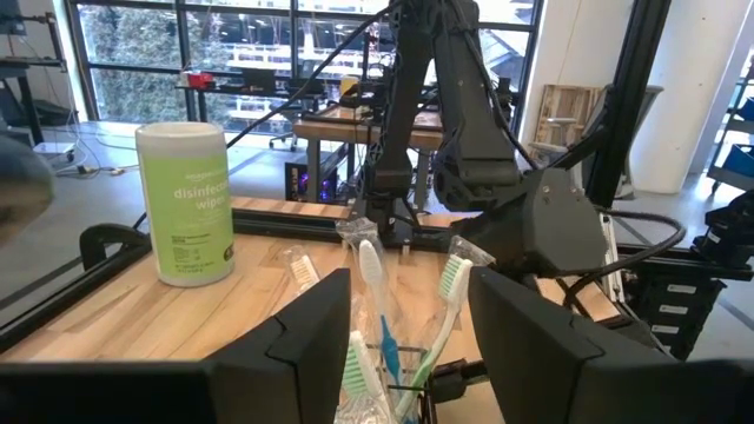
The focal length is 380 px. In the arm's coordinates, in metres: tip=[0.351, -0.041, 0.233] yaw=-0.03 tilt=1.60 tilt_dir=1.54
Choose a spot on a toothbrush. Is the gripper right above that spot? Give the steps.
Toothbrush: at (370, 265)
Where the gripper would land: below the picture
Offset right in the picture ≈ -0.012 m
Offset up in the picture ≈ 0.133 m
Picture right, in the arm's axes = (cos(yaw), sin(yaw)) = (cos(-0.03), sin(-0.03)) = (1.000, -0.030)
Picture up, in the arm's axes = (-sin(yaw), cos(yaw)) = (0.030, 1.000)
Move = offset right · picture right + offset up · picture up = -0.012 · (1.000, -0.030) + 0.133 · (0.030, 1.000) = (-0.008, 0.133) m
Target = tip + move = (0.351, -0.041) + (-0.008, 0.133) = (0.343, 0.092) m
Distance to move = √((-0.008)² + 0.133²) = 0.133 m
Lined up (within 0.02 m)? 0.133 ≥ 0.02, so no
